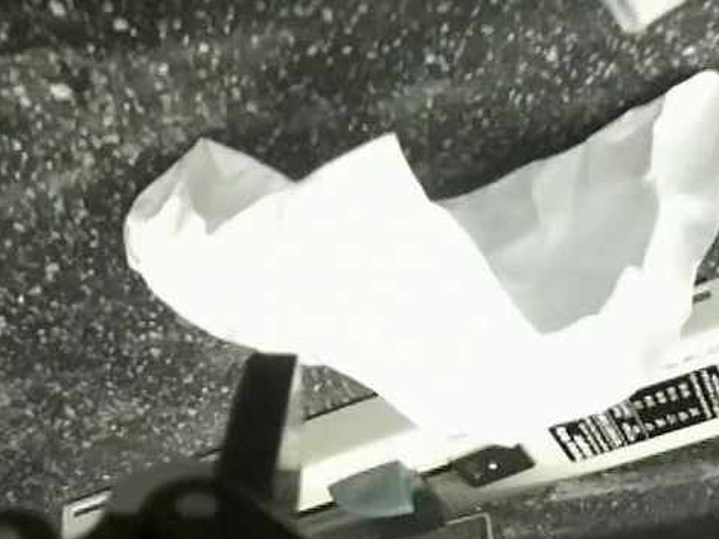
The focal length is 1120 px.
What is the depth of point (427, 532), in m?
0.424
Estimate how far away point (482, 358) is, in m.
0.241
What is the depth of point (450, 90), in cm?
29.0
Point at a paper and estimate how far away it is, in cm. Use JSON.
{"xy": [489, 302], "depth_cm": 23.1}
